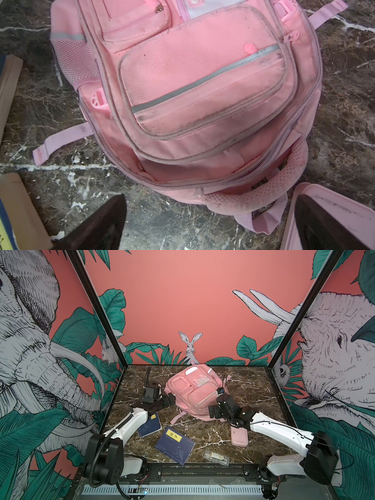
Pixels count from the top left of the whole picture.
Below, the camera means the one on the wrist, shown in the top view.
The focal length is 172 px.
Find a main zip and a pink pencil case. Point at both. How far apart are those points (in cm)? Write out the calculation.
Main zip: pixel (252, 169), depth ≈ 18.5 cm
Pink pencil case: pixel (361, 220), depth ≈ 19.0 cm
Difference across the image ≈ 13.4 cm
Depth difference = 19.0 - 18.5 = 0.5 cm
Total distance = sqrt(difference across the image^2 + depth difference^2) = sqrt(13.4^2 + 0.5^2) = 13.4 cm
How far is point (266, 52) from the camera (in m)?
0.230
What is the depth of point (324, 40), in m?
0.299
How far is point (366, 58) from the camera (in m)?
0.285
